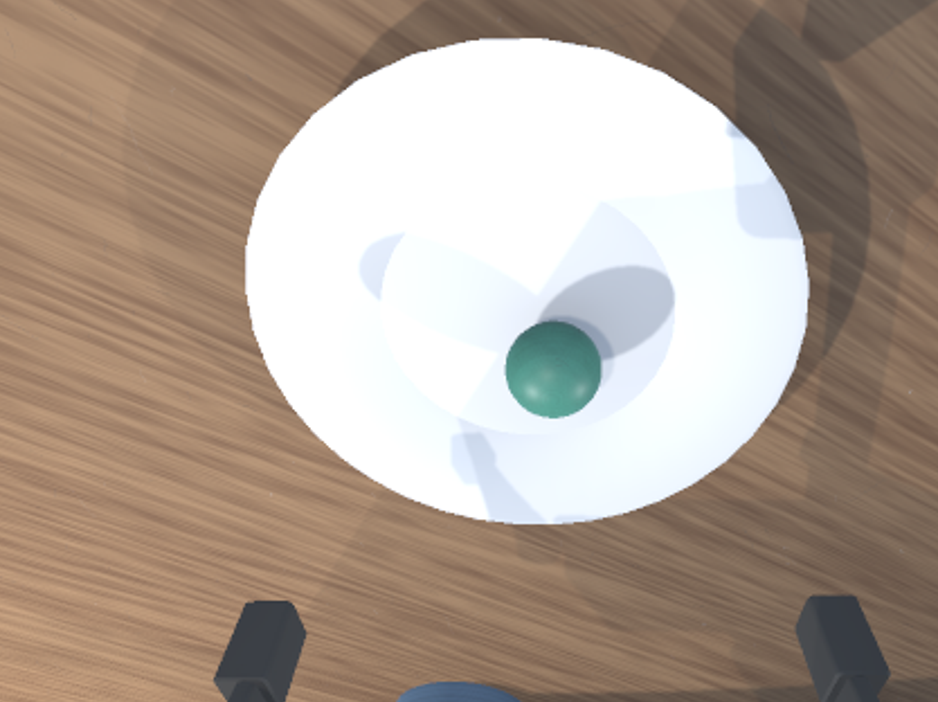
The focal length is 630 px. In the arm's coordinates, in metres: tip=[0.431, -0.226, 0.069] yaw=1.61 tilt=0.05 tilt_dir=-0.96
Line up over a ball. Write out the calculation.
Ball: at (554, 370)
Where the gripper would land: (557, 390)
Offset right in the image ≈ -0.001 m
Offset up in the image ≈ 0.006 m
Image right, in the arm's axes = (cos(yaw), sin(yaw)) = (cos(1.61), sin(1.61)) = (-0.039, 0.999)
Image up, in the arm's axes = (-sin(yaw), cos(yaw)) = (-0.999, -0.039)
Move = offset right × image right + offset up × image up = -0.001 × (-0.039, 0.999) + 0.006 × (-0.999, -0.039) = (-0.006, -0.001) m
New position = tip + move = (0.431, -0.226) + (-0.006, -0.001) = (0.425, -0.227) m
Distance to move = √((-0.006)² + (-0.001)²) = 0.006 m
Lined up before the move (within 0.02 m)? 0.006 < 0.02, so yes
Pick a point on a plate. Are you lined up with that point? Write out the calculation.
Plate: at (516, 237)
Where the gripper would land: (557, 390)
Offset right in the image ≈ -0.014 m
Offset up in the image ≈ 0.036 m
Image right, in the arm's axes = (cos(yaw), sin(yaw)) = (cos(1.61), sin(1.61)) = (-0.039, 0.999)
Image up, in the arm's axes = (-sin(yaw), cos(yaw)) = (-0.999, -0.039)
Move = offset right × image right + offset up × image up = -0.014 × (-0.039, 0.999) + 0.036 × (-0.999, -0.039) = (-0.035, -0.015) m
New position = tip + move = (0.431, -0.226) + (-0.035, -0.015) = (0.396, -0.241) m
Distance to move = √((-0.035)² + (-0.015)²) = 0.038 m
Lined up (within 0.02 m)? 0.038 ≥ 0.02, so no
